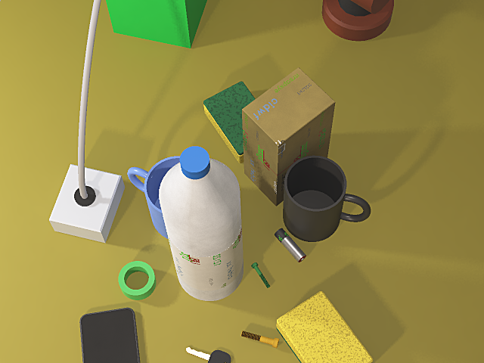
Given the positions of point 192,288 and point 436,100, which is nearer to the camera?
point 192,288

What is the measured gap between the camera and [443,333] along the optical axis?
1.133 meters

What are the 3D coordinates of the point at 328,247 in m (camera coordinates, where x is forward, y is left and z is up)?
(1.188, -0.115, -0.088)

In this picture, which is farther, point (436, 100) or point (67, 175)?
point (436, 100)

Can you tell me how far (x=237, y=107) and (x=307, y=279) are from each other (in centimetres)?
26.2

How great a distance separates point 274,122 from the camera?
1.075 metres

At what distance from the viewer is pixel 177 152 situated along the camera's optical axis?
4.121 ft

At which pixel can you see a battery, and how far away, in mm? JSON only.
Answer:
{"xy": [290, 245], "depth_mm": 1175}

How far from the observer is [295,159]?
1.134 meters

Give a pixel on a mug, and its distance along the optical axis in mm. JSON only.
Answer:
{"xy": [318, 191], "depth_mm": 1220}

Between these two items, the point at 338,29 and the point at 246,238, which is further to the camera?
the point at 338,29

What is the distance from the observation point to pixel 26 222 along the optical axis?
1.213 meters

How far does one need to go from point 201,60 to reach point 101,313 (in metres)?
0.410

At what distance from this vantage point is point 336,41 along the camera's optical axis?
133.5cm

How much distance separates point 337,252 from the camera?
1184 mm

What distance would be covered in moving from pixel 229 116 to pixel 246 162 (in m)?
0.084

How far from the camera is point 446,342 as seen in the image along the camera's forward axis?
1127mm

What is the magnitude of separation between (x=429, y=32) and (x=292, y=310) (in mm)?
494

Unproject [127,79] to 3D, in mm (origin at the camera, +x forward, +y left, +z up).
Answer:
(1311, 168, 149)
